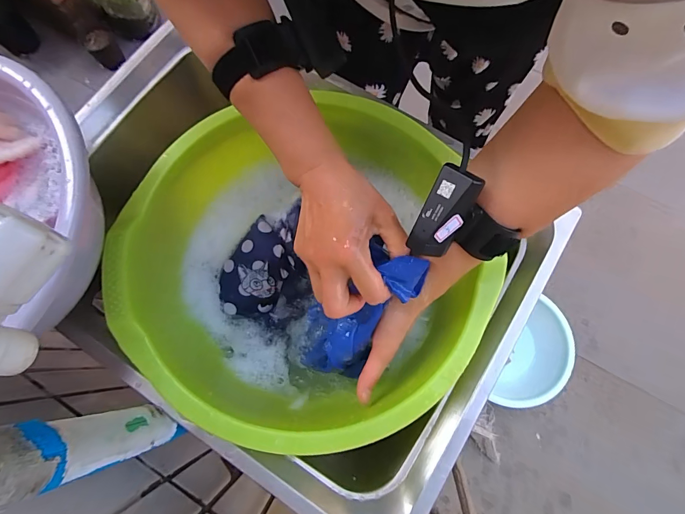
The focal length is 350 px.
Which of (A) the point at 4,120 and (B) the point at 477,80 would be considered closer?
(A) the point at 4,120

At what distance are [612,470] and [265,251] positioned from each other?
123.2cm

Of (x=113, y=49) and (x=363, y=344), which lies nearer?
(x=363, y=344)

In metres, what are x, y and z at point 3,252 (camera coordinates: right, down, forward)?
(-0.120, -0.002, 0.125)

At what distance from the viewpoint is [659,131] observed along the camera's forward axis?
21.3 cm

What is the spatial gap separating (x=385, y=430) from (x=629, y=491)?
3.804 ft

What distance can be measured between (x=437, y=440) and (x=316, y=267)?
0.706 feet

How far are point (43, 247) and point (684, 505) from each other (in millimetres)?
1600

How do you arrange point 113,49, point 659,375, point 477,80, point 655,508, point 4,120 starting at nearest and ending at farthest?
point 4,120
point 477,80
point 655,508
point 659,375
point 113,49

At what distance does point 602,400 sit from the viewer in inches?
41.99

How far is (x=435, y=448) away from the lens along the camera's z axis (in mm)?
354

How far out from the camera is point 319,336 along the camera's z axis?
0.406 metres

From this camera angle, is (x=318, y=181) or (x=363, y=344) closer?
(x=318, y=181)

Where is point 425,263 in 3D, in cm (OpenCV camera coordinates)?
(7.5, 0.6, 31.8)

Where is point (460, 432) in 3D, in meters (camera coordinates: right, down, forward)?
(0.116, 0.173, 0.349)

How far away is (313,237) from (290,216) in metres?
0.182

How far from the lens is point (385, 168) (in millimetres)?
453

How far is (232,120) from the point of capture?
1.447ft

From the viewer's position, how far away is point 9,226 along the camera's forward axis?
0.411 feet

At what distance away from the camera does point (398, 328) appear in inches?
14.33

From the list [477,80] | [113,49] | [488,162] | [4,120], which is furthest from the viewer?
[113,49]

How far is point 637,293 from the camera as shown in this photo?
1.325m

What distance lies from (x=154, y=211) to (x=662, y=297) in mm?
1633
